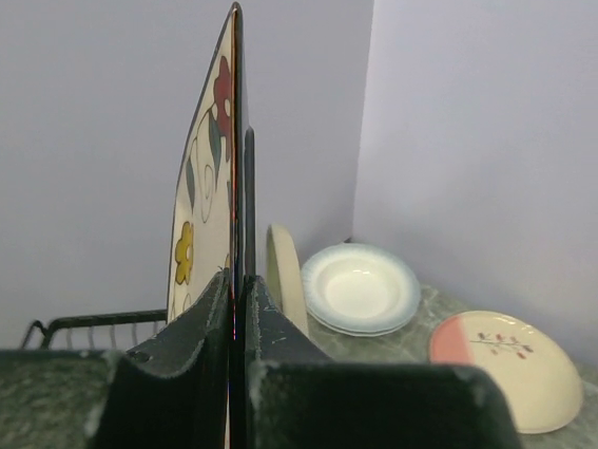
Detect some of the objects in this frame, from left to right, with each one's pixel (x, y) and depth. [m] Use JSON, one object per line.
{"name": "black dish rack", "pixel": [38, 335], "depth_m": 0.444}
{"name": "cream plate", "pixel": [283, 275], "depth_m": 0.264}
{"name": "white plate", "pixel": [360, 290], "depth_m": 0.756}
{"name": "cream plate", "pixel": [542, 388], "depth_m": 0.605}

